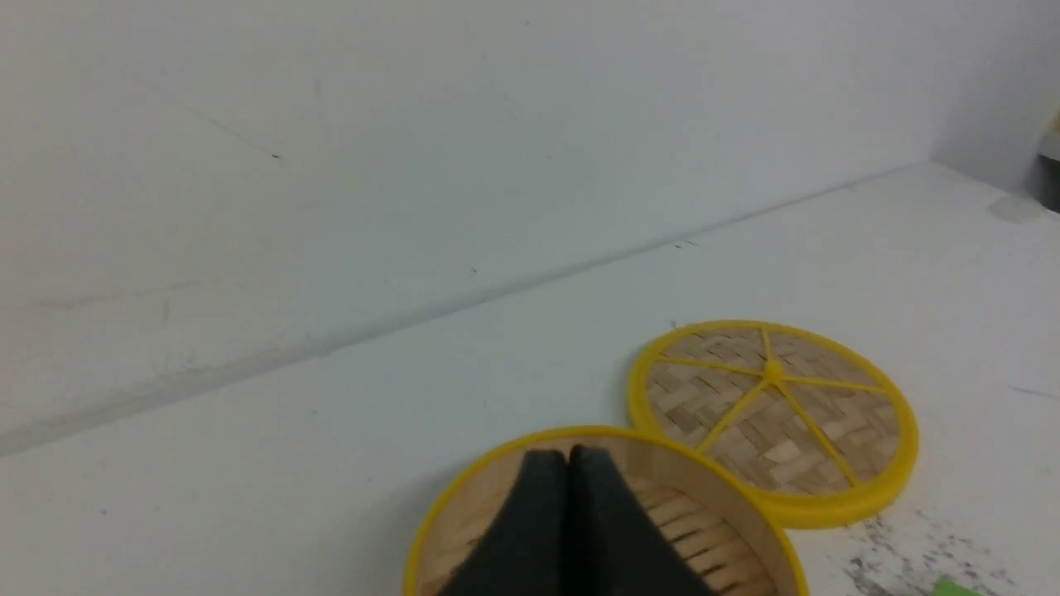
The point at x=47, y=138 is twenty-three centimetres above the table.
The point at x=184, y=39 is twenty-nine centimetres above the table.
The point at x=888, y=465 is two centimetres above the table.
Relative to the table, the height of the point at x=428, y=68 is twenty-four centimetres.
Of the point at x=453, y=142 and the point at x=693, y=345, the point at x=693, y=345 is lower.
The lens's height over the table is forty-three centimetres.
